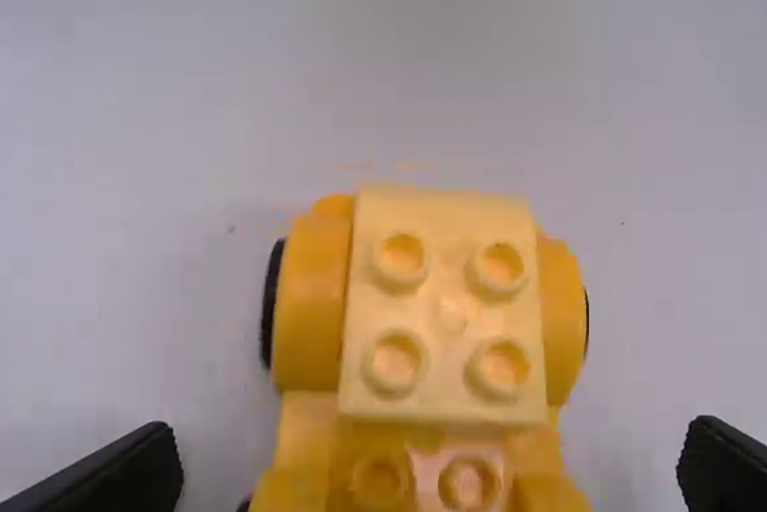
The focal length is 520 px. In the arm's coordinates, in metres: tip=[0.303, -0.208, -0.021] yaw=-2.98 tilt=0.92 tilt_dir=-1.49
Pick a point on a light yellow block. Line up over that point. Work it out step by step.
Light yellow block: pixel (442, 327)
Going straight down, the gripper lands at: (431, 449)
Error right in the image ≈ -0.001 m
Error up in the image ≈ 0.015 m
Image right, in the arm's axes = (cos(yaw), sin(yaw)) = (cos(-2.98), sin(-2.98)) = (-0.987, -0.161)
Image up, in the arm's axes = (-sin(yaw), cos(yaw)) = (0.161, -0.987)
Move = error right × image right + error up × image up = -0.001 × (-0.987, -0.161) + 0.015 × (0.161, -0.987) = (0.003, -0.015) m
New position = tip + move = (0.303, -0.208) + (0.003, -0.015) = (0.306, -0.223) m
Length of the move = √(0.003² + (-0.015)²) = 0.015 m
Lined up before moving (within 0.02 m)? 0.015 < 0.02, so yes
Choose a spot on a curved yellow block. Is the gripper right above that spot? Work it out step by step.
Curved yellow block: pixel (561, 288)
Going straight down, the gripper lands at: (431, 449)
Error right in the image ≈ 0.021 m
Error up in the image ≈ 0.025 m
Image right, in the arm's axes = (cos(yaw), sin(yaw)) = (cos(-2.98), sin(-2.98)) = (-0.987, -0.161)
Image up, in the arm's axes = (-sin(yaw), cos(yaw)) = (0.161, -0.987)
Move = error right × image right + error up × image up = 0.021 × (-0.987, -0.161) + 0.025 × (0.161, -0.987) = (-0.017, -0.028) m
New position = tip + move = (0.303, -0.208) + (-0.017, -0.028) = (0.286, -0.236) m
Length of the move = √((-0.017)² + (-0.028)²) = 0.033 m
Lined up (within 0.02 m)? 0.033 ≥ 0.02, so no
